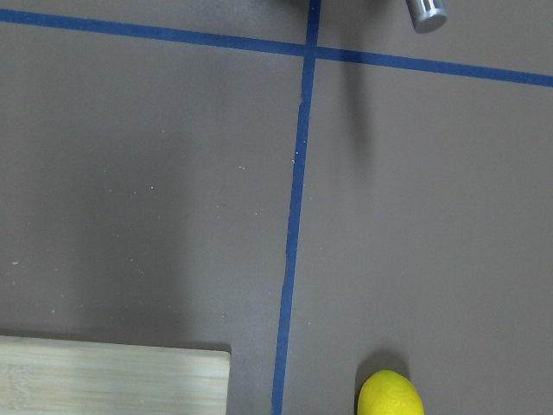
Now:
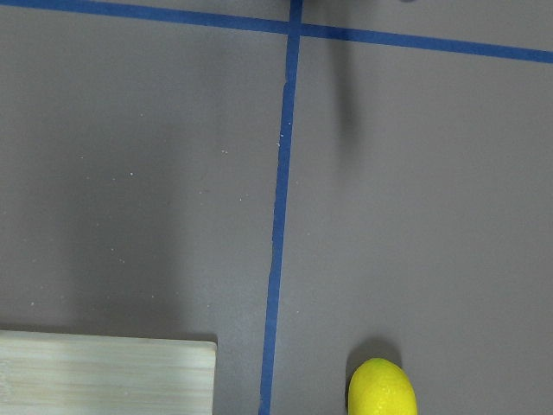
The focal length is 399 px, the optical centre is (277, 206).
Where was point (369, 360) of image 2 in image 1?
[378, 372]
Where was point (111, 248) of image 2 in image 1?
[130, 259]
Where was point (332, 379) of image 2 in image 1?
[341, 391]
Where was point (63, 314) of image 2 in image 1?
[82, 322]
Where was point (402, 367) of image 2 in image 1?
[410, 378]
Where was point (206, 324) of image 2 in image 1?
[220, 334]
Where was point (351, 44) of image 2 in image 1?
[363, 66]
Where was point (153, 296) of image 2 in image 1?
[169, 306]
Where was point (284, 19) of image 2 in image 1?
[301, 42]
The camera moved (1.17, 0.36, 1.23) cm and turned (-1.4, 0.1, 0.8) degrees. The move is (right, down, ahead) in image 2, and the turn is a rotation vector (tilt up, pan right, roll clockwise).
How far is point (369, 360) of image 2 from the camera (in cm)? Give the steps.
Same point in image 1: (378, 372)
Lens distortion: small
With the camera's turn undone = (378, 372) rotated by (1.4, -0.1, -0.8) degrees = (378, 359)
Shift in x = 378 - 369 = 9 px, too small to triangulate
Estimated depth ~ 35.1 cm
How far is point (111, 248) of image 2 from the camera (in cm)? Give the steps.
Same point in image 1: (130, 259)
Lens distortion: small
With the camera's turn undone = (130, 259) rotated by (1.4, -0.1, -0.8) degrees = (130, 251)
Shift in x = 130 - 111 = 19 px
Pixels from centre = 130 - 277 = -147 px
Depth = (focal length * move right - pixels from centre * move ahead) / shift = (399 * 1.17 - (-147) * 1.23) / 19 = (466.83 - (-180.81)) / 19 = 647.64 / 19 = 34.1 cm
